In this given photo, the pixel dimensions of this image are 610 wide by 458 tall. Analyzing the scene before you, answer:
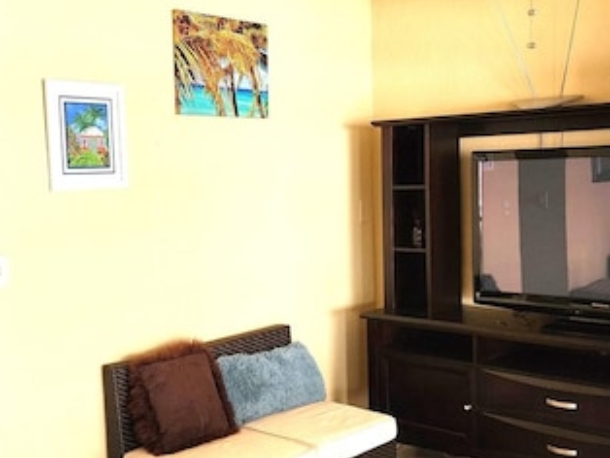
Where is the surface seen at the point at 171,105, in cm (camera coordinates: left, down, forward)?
(59, -55, 338)

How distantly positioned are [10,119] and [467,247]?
246cm

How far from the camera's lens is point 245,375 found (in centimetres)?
344

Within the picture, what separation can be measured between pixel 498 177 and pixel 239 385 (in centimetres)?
159

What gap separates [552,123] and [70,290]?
7.78ft

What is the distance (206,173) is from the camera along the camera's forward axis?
354 cm

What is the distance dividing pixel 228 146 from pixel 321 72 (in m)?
0.84

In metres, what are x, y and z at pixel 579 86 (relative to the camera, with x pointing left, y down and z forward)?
(-1.31, -0.69, 3.81)

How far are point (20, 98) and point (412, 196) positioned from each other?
2.12m

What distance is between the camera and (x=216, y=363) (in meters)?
3.37

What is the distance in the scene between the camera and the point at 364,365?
454 centimetres

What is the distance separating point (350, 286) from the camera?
4426 millimetres

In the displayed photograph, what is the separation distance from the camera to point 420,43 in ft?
14.2

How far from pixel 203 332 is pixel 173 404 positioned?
1.74 ft

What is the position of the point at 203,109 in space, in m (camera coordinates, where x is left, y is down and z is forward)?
(0.47, -0.55, 3.51)

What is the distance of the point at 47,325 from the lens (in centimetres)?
292

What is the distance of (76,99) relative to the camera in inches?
117

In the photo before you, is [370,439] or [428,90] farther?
[428,90]

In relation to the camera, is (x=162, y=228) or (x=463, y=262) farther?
(x=463, y=262)

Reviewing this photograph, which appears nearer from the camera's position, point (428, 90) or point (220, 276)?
point (220, 276)

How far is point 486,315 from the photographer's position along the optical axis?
3.96 metres
